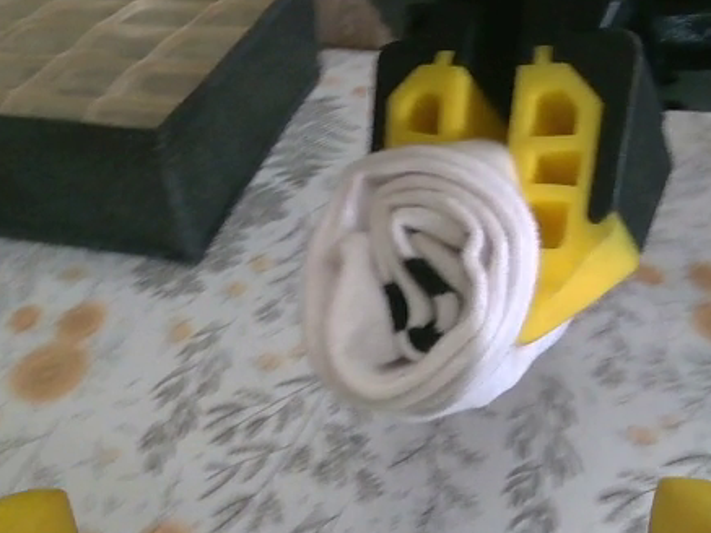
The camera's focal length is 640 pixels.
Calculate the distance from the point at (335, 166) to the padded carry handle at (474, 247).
not in this picture
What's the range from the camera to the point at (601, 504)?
around 29.1 centimetres
